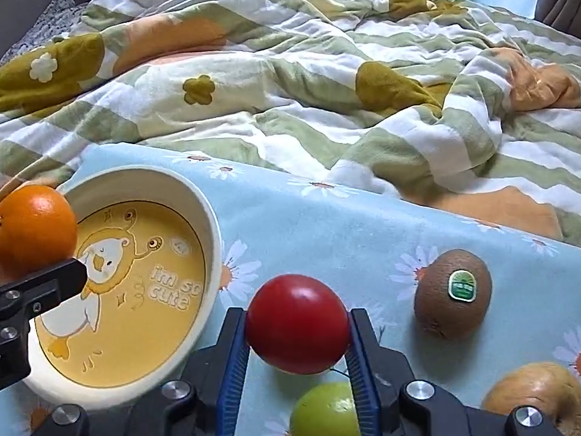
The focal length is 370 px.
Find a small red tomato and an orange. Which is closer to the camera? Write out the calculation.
Small red tomato: at (298, 322), depth ≈ 10.2 cm
Orange: at (30, 230), depth ≈ 14.2 cm
Compare the depths: 10.2 < 14.2
Closer to the camera: small red tomato
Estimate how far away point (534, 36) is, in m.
0.775
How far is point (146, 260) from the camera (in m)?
0.274
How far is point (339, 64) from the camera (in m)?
0.633
